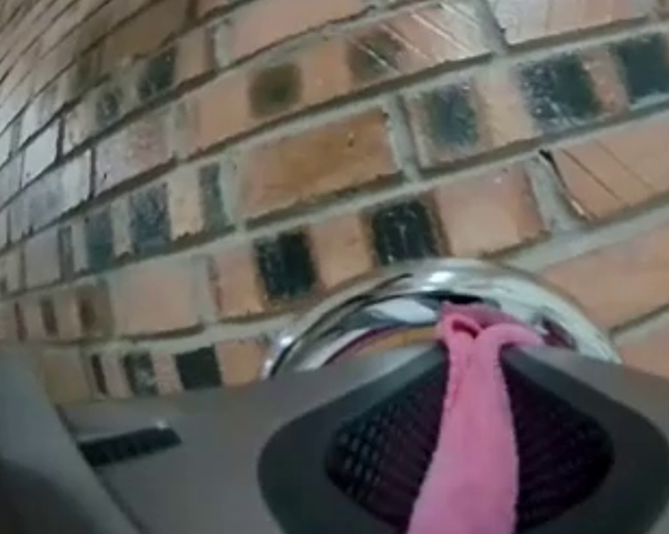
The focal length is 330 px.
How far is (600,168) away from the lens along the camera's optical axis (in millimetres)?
144

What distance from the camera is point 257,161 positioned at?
22.9cm

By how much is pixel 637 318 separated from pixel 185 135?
13.43 inches

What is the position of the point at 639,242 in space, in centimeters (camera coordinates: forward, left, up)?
(13.8, -17.4, 0.3)

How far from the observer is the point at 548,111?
15.1 cm

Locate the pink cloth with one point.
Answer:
(459,487)

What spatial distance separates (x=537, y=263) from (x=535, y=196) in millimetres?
41

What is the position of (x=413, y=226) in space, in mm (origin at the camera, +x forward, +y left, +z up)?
(192, -46, 23)

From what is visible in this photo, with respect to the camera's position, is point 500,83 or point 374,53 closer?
point 500,83

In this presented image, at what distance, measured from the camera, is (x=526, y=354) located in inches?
3.60

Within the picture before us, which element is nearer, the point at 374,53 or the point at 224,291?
the point at 374,53

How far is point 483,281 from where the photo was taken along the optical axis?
10.8cm

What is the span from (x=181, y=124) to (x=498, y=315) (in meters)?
0.266

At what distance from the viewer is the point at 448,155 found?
0.179 metres

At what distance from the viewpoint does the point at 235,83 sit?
0.233 meters

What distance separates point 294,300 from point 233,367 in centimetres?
7.5

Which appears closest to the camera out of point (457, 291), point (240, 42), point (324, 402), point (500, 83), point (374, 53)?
point (324, 402)

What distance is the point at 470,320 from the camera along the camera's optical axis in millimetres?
106
